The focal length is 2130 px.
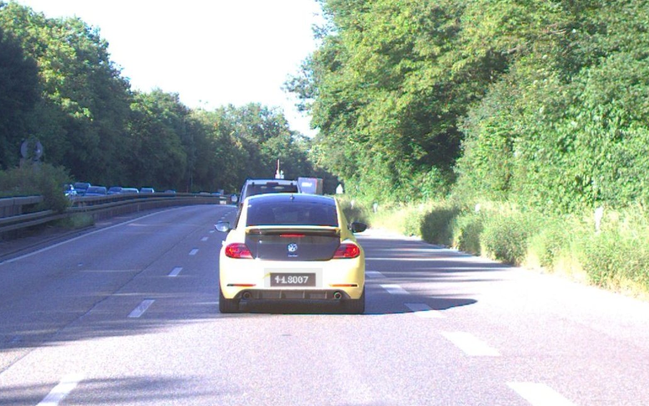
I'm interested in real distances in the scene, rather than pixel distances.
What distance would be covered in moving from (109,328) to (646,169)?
92.0 ft

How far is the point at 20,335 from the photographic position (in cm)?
2175

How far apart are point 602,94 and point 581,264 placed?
15792 millimetres

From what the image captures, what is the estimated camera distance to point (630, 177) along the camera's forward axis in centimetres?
5309

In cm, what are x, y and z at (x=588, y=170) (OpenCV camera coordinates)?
(676, -83, 5482)

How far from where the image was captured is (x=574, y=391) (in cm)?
1632

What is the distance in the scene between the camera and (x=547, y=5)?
173ft

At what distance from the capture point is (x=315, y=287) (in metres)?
24.5

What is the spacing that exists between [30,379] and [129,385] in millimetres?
1022

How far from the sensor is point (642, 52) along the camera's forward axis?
51.5m

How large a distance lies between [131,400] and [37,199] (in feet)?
127

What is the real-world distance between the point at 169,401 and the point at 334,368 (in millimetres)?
2966

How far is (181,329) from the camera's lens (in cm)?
2296

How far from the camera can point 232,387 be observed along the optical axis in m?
16.4

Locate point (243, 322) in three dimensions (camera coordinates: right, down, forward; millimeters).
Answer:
(-920, 1357, 24262)

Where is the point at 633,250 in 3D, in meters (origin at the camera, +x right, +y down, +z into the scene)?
(4.74, 0.72, 32.83)

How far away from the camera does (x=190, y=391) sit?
1588 centimetres
